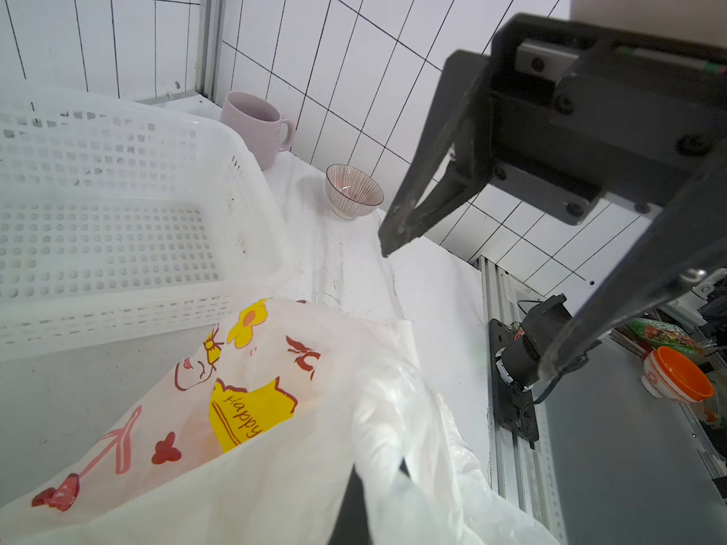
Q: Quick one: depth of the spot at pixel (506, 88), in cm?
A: Estimated at 13 cm.
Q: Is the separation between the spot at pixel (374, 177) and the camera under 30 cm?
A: No
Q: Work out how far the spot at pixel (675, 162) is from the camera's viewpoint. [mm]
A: Looks like 100 mm.
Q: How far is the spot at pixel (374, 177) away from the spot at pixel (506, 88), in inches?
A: Best guess: 23 in.
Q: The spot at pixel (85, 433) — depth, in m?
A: 0.24 m, roughly.
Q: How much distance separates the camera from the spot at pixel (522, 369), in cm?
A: The camera is 45 cm from the spot at pixel (522, 369).
